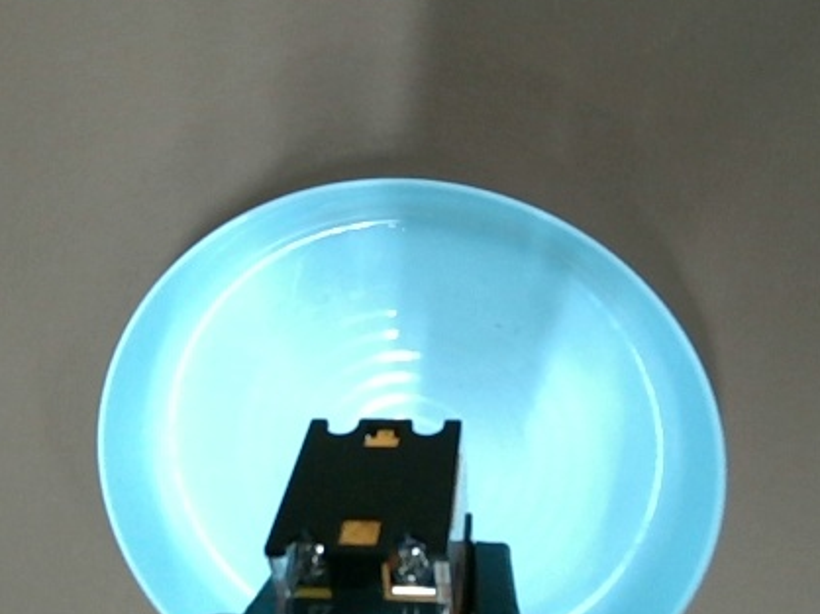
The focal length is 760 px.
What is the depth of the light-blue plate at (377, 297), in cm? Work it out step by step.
Physical size ~ 17.8 cm
Edge pixels: (107, 381), (722, 445)
Apparent size = sqrt((722 - 107)**2 + (445 - 381)**2) = 618 px
Distance from the camera = focal length * physical size / apparent size = 760 * 17.8 / 618 = 21.9 cm
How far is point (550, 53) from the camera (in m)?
0.201
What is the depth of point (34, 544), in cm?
26.4
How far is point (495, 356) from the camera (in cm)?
22.2
